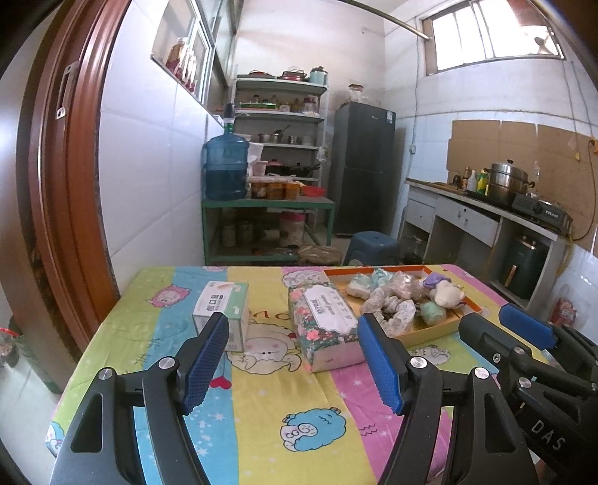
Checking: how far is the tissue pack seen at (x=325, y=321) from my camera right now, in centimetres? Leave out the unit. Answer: 29.6
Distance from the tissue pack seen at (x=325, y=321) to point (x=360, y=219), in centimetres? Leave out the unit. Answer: 236.5
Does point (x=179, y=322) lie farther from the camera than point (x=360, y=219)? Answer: No
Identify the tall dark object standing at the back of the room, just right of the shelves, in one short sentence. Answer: It is a refrigerator.
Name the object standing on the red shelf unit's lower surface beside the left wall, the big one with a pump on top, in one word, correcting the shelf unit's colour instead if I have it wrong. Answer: Green
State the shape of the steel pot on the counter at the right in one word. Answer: Cylindrical
